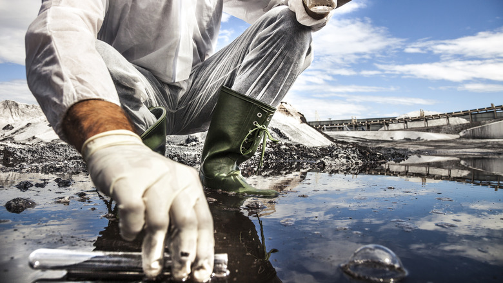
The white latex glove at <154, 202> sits 46.7 centimeters from the camera.
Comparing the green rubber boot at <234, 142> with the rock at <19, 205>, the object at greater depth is the green rubber boot.
